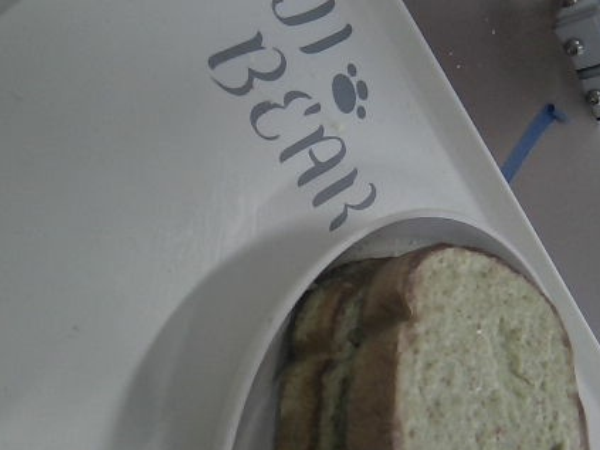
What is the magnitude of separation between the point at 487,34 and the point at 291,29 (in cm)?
12.9

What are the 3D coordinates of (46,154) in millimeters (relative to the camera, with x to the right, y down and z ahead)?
(-68, -19, 174)

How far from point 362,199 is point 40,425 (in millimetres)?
137

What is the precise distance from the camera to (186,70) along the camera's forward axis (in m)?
0.205

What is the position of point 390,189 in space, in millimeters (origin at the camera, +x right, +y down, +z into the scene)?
(35, -14, 260)

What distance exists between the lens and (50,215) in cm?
17.4

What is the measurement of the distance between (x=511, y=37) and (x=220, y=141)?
0.196m

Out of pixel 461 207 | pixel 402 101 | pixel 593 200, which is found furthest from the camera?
pixel 593 200

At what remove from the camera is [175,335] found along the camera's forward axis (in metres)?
0.194

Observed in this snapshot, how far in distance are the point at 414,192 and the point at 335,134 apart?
0.153 ft

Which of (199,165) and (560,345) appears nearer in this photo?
(199,165)

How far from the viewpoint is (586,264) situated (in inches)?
14.50

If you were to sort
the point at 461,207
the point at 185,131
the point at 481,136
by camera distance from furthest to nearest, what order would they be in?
1. the point at 481,136
2. the point at 461,207
3. the point at 185,131

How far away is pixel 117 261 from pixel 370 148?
114mm

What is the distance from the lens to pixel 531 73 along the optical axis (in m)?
0.349

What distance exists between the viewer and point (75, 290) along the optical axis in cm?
17.6

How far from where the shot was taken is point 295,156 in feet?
0.758

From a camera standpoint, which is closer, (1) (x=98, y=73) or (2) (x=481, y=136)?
(1) (x=98, y=73)

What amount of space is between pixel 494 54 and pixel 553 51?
63mm

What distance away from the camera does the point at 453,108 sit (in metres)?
0.285

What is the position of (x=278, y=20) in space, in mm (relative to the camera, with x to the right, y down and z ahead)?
(-8, -71, 232)

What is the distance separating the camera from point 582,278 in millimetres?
363
